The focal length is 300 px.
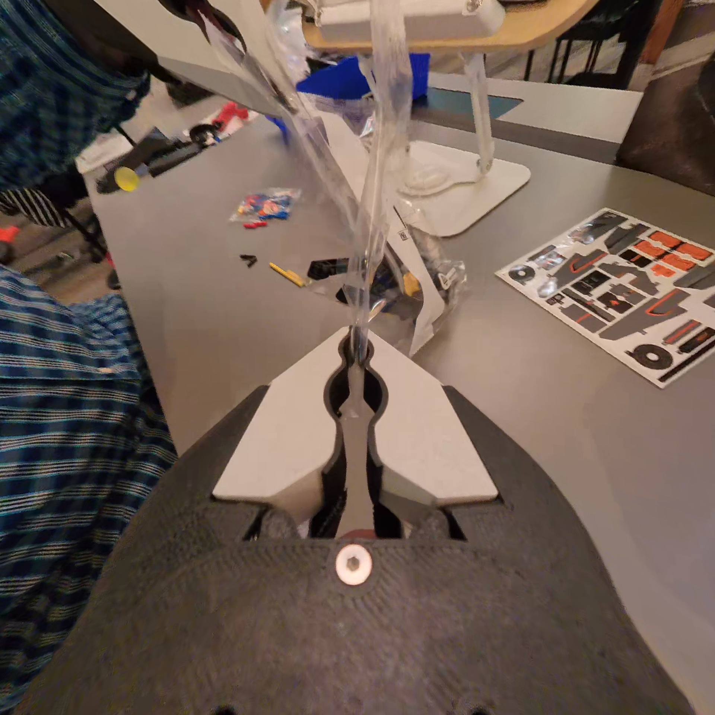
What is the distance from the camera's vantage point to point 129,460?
0.951 ft

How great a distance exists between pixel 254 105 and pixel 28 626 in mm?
394

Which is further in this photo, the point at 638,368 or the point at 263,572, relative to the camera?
the point at 638,368

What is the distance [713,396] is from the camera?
204mm

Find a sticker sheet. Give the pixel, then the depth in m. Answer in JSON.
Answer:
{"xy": [619, 290], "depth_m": 0.264}

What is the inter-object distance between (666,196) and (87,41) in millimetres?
520

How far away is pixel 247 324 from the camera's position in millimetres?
347

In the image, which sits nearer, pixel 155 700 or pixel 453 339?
pixel 155 700

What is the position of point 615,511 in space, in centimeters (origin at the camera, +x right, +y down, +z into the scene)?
(15.6, 9.3, 18.2)

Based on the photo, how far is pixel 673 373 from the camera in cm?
21.7

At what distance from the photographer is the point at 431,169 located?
42.3cm

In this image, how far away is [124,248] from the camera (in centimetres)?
52.5

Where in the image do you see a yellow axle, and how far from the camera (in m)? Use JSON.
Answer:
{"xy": [286, 274], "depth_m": 0.375}

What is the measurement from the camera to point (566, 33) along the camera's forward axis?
4.663 feet

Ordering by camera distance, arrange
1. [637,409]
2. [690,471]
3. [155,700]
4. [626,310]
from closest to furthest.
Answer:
[155,700] → [690,471] → [637,409] → [626,310]

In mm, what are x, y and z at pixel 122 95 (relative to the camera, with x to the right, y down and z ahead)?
(-200, -223, 255)

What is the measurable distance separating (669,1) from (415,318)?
9.238ft

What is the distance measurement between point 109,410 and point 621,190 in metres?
0.56

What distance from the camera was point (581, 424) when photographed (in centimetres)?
21.2
